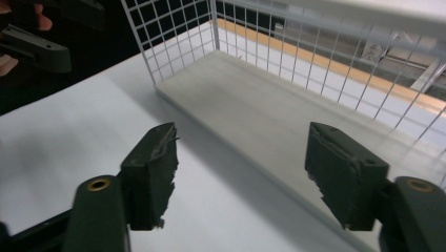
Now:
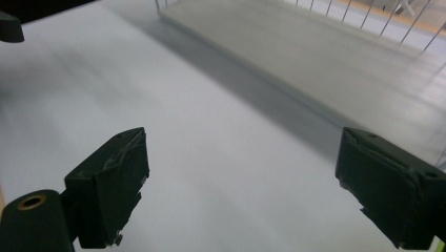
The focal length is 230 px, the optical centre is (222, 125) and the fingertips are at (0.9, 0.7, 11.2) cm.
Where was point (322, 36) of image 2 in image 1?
[287, 105]
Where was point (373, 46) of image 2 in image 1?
[330, 113]
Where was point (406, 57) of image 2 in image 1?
[358, 126]
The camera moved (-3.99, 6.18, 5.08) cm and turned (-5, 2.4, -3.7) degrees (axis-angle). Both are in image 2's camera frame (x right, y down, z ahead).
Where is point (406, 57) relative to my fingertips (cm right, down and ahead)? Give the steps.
Same point in image 1: (358, 126)
Lens distortion: small
With the camera's turn undone = (358, 126) rotated by (5, -2.4, 3.7) degrees = (346, 114)
Disparity in x = 346 - 406 = -60 px
Pixels from centre = 346 - 222 = 124 px
Depth = (focal length × move right - pixels from centre × move ahead) / disparity = (230 × (-3.99) - 124 × 5.08) / (-60) = (-917.7 - 629.92) / (-60) = -1547.62 / (-60) = 25.8 cm
Right of the camera ≈ 20.9 cm
Down from the camera ≈ -7.8 cm
Offset = (right, down, depth) - fingertips = (20.9, -7.8, 25.8) - (0.9, 0.7, 11.2) = (20.0, -8.5, 14.6) cm
Between the fingers? no
